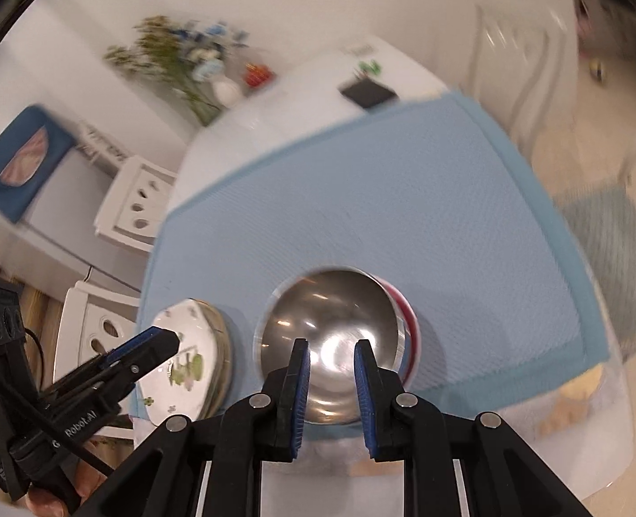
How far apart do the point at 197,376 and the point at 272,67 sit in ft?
3.344

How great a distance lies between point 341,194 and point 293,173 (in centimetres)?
12.2

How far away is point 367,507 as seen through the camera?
7.38 inches

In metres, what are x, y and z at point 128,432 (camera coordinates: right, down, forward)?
(-0.422, 0.366, 0.399)

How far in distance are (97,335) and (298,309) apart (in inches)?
23.06

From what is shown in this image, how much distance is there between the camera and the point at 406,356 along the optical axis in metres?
0.163

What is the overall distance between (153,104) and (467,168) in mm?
987

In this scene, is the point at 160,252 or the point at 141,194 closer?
the point at 160,252

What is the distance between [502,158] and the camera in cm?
29.2

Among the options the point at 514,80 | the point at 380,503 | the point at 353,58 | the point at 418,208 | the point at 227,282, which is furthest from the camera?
the point at 353,58

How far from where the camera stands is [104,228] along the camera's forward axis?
1.882 ft

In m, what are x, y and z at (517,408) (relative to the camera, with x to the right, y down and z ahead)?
(0.181, 0.133, 0.171)

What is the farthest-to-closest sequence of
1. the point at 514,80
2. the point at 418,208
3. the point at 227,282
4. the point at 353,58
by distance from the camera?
the point at 353,58 > the point at 514,80 > the point at 227,282 > the point at 418,208

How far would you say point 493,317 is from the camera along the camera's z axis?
8.70 inches

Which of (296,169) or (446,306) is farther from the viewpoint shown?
(296,169)

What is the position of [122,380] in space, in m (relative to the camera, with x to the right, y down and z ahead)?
(-0.108, 0.064, 0.111)

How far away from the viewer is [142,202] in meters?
0.721

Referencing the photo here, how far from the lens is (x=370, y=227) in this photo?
0.337 m

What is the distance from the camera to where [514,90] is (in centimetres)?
47.0

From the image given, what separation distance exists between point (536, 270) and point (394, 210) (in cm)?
18.7

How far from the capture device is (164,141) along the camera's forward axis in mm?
834

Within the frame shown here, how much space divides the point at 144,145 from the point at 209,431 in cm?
109.5

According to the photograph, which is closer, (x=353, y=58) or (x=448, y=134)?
(x=448, y=134)
